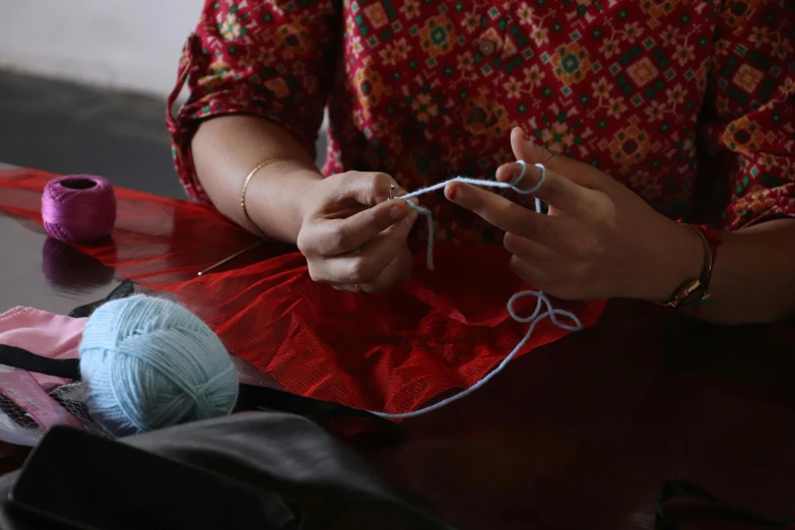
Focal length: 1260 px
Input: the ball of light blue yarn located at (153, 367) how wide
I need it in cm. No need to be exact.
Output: approximately 9 cm
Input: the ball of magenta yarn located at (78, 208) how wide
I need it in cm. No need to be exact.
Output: approximately 5 cm
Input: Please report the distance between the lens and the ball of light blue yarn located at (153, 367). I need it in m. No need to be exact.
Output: approximately 0.69 m
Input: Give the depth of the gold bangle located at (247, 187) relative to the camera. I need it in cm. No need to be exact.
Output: approximately 90 cm
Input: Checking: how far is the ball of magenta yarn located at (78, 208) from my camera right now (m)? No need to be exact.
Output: approximately 0.88 m
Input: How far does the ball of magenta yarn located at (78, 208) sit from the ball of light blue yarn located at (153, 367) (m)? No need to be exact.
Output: approximately 0.24 m
